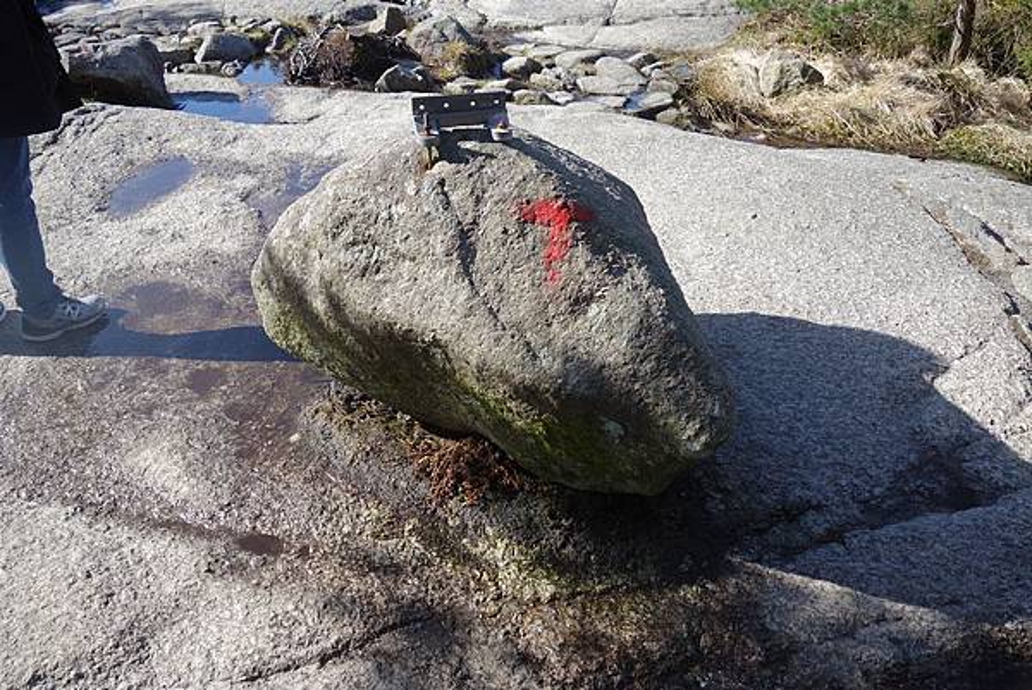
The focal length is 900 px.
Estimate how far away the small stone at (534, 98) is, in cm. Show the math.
Opposite edges: (512, 101), (551, 101)
True span ≈ 32.5 cm
Span in pixels = 551 - 512 = 39 px
Distance = focal length · true span / span in pixels = 900 · 32.5 / 39 = 750.0 cm
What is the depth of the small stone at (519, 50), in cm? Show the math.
Opposite edges: (502, 49), (530, 49)
True span ≈ 29.6 cm
Span in pixels = 530 - 502 = 28 px
Distance = focal length · true span / span in pixels = 900 · 29.6 / 28 = 951.4 cm
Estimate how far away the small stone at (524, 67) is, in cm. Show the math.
Opposite edges: (501, 67), (542, 67)
True span ≈ 39.7 cm
Span in pixels = 542 - 501 = 41 px
Distance = focal length · true span / span in pixels = 900 · 39.7 / 41 = 871.5 cm
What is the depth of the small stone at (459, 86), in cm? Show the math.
Opposite edges: (442, 87), (478, 83)
True span ≈ 32.8 cm
Span in pixels = √((478 - 442)² + (87 - 83)²) = 36 px
Distance = focal length · true span / span in pixels = 900 · 32.8 / 36 = 820.0 cm
